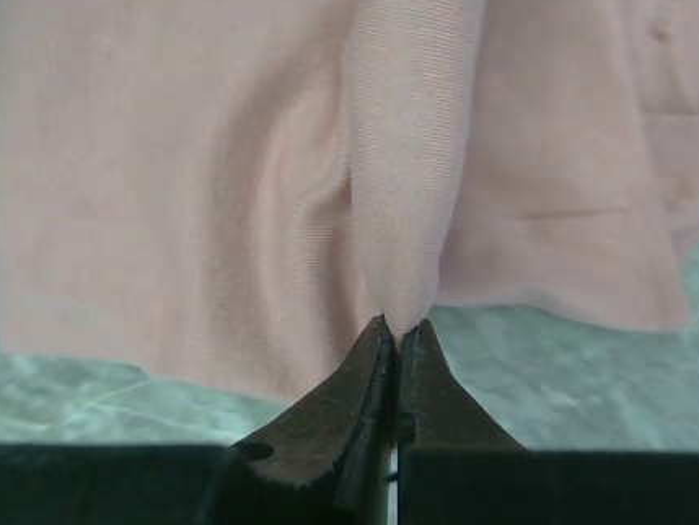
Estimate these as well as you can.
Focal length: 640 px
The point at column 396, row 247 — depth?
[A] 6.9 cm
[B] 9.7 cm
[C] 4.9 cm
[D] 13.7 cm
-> D
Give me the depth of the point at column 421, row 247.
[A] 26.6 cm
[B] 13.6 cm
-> B
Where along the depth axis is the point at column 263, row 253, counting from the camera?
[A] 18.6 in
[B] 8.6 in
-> B
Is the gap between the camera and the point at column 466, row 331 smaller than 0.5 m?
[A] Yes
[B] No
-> A
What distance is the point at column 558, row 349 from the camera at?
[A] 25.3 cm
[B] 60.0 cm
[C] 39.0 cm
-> A
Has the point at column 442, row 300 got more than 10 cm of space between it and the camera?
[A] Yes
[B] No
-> A
